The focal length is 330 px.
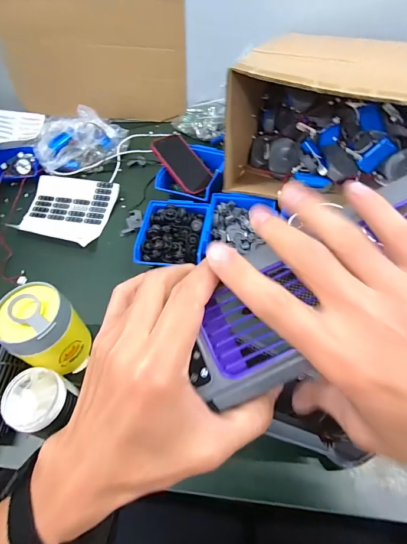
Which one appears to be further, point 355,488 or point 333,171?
point 333,171

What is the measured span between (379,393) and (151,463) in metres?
0.126

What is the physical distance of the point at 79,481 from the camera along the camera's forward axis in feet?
0.645

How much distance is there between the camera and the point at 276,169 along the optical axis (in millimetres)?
655

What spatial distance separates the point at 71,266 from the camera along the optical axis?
0.638 metres

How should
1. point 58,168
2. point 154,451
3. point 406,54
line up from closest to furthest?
point 154,451 < point 406,54 < point 58,168

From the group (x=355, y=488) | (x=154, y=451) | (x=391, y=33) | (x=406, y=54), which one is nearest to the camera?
(x=154, y=451)

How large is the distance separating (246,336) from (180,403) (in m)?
0.053

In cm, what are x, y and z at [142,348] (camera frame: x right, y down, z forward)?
(-3.4, 4.1, 18.4)

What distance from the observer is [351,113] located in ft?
2.026

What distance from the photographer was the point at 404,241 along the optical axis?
17.8 centimetres

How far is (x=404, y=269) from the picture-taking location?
172mm

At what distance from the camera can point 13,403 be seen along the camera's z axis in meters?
0.431

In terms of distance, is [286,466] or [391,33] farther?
[391,33]

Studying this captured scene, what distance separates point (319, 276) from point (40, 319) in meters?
0.369

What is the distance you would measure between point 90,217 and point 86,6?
0.524 metres

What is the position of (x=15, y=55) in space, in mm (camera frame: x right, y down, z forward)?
(-491, -567, 814)

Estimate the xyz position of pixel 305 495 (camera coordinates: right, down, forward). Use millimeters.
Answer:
(125, 272, 430)

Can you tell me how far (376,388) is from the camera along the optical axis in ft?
0.510

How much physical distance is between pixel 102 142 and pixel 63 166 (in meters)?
0.115

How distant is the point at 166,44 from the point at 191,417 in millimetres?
888

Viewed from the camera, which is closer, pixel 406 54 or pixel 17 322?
pixel 17 322

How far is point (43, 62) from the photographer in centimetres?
82.5
